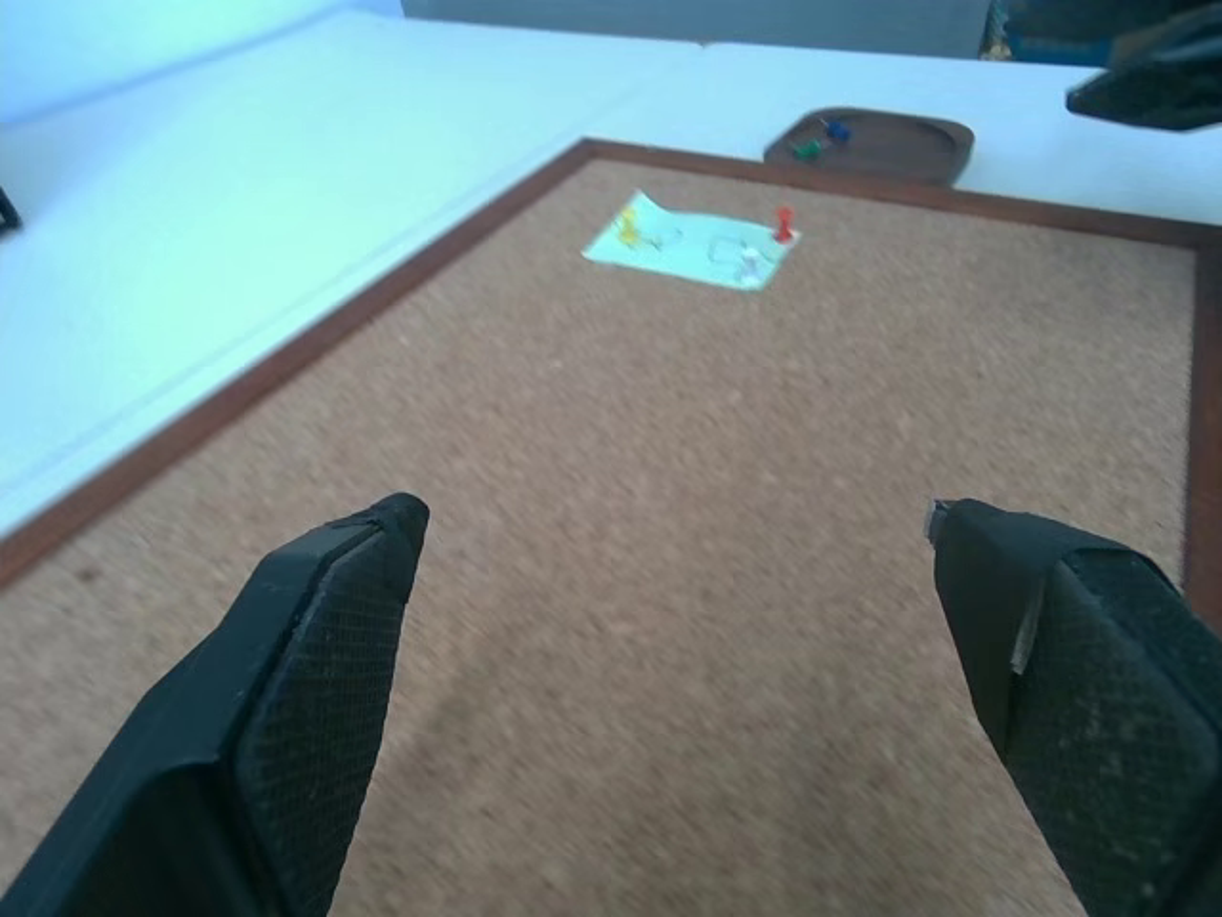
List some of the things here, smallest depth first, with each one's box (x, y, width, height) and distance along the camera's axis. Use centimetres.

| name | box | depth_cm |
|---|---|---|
| brown cork board | [0, 143, 1222, 774] | 16.6 |
| white push pin | [739, 246, 21, 39] | 29.0 |
| light green paper | [582, 191, 218, 99] | 29.7 |
| yellow push pin | [619, 206, 21, 40] | 31.1 |
| brown tray | [764, 107, 210, 78] | 36.4 |

